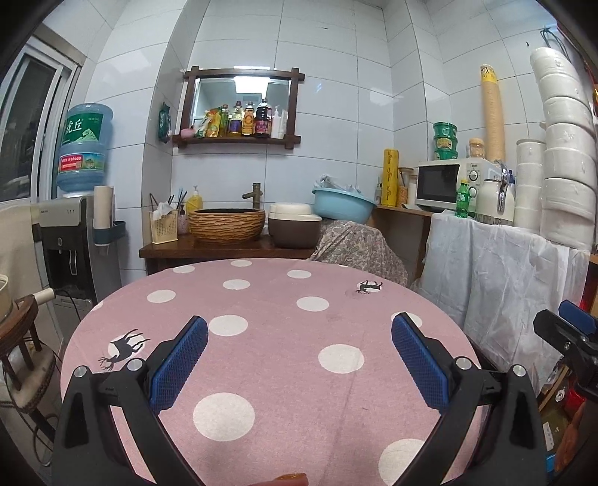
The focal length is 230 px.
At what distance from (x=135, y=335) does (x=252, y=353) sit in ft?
0.679

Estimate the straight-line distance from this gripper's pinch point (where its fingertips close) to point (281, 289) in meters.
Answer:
0.430

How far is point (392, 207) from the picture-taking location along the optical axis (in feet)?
4.012

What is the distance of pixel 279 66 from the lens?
115.0 centimetres

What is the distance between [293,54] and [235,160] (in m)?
0.873

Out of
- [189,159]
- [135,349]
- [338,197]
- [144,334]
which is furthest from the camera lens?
[189,159]

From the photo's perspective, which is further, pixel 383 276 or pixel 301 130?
pixel 301 130

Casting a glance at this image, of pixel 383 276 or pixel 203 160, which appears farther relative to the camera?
pixel 203 160

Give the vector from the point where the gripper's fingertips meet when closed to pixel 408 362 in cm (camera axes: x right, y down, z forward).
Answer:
(5.0, 1.7, -4.2)

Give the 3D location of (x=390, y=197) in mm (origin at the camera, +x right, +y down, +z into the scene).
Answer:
(551, -327, 1295)

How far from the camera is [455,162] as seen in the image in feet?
2.684

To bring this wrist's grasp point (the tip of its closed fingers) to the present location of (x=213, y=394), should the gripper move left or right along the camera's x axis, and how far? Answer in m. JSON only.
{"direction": "left", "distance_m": 0.102}

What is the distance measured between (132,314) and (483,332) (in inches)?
37.82

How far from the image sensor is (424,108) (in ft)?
3.462

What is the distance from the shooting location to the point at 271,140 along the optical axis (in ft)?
3.954

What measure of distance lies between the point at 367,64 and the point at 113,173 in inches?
70.61

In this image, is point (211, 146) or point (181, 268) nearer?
point (181, 268)

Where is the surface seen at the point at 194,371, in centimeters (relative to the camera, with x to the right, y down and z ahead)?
(-14.0, 16.0, 25.2)

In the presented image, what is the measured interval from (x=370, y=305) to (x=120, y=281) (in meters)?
1.131

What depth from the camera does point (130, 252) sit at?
0.878 m

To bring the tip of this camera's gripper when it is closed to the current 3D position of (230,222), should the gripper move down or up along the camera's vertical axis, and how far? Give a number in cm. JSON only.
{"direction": "up", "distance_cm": 15.4}

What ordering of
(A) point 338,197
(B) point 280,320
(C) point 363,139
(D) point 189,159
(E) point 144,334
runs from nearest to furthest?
(E) point 144,334, (B) point 280,320, (A) point 338,197, (D) point 189,159, (C) point 363,139

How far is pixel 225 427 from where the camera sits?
6.97 inches

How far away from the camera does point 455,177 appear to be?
833mm

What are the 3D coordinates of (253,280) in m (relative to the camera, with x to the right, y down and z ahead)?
(-0.124, 0.077, 0.598)

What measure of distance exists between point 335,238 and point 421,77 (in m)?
1.226

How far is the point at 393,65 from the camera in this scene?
122.8 centimetres
